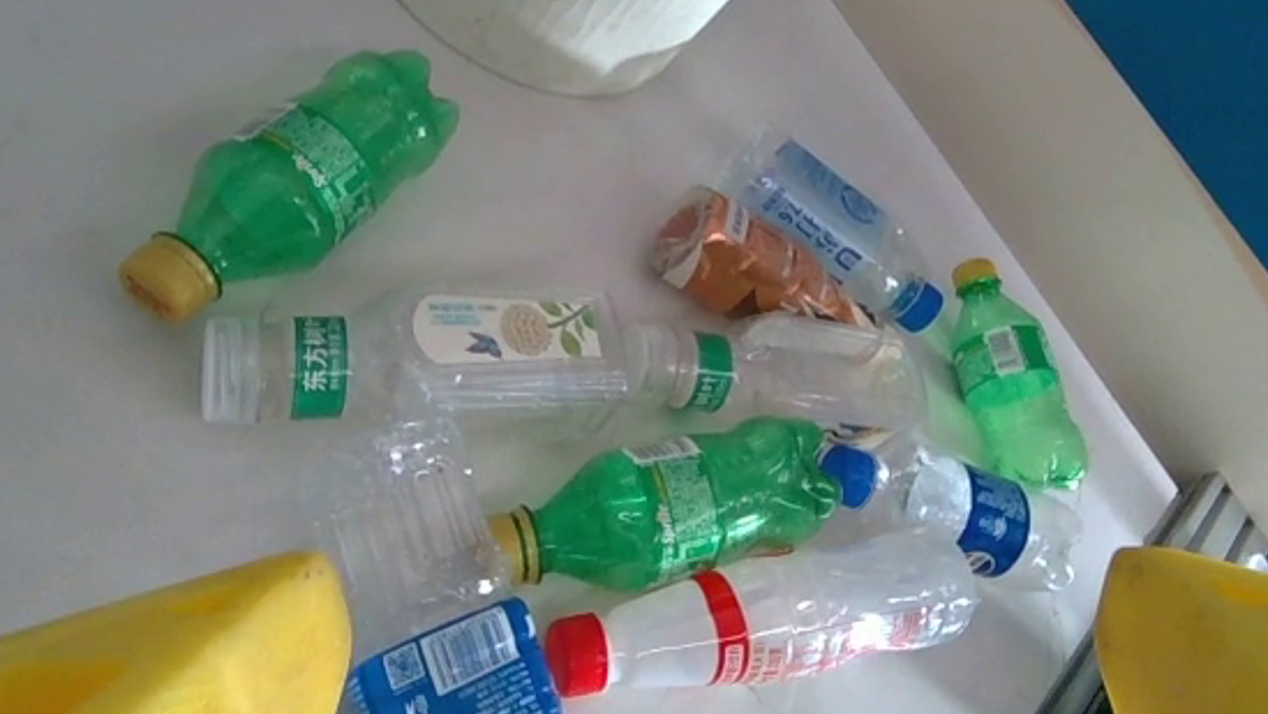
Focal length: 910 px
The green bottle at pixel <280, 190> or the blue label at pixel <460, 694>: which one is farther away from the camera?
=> the green bottle
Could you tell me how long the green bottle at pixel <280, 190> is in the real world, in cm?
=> 15.1 centimeters
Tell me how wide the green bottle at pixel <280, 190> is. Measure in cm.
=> 5.7 centimeters
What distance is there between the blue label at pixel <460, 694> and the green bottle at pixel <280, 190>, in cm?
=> 19.7 centimeters
